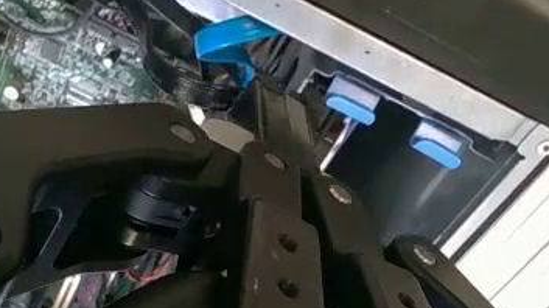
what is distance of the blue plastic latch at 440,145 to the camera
19.1 centimetres
